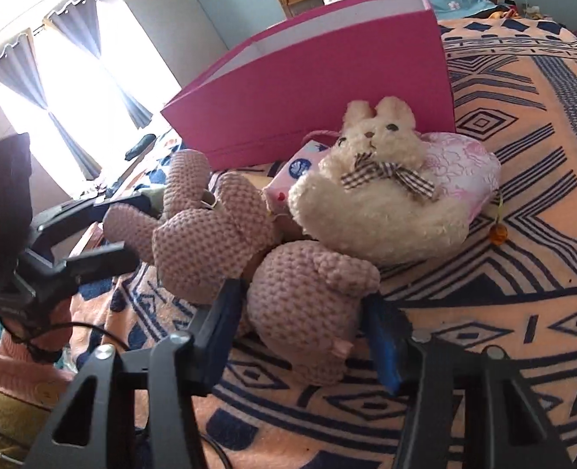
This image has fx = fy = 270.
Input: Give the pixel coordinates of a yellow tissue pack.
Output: No yellow tissue pack in view
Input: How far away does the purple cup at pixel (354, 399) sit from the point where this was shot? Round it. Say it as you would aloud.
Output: Not in view
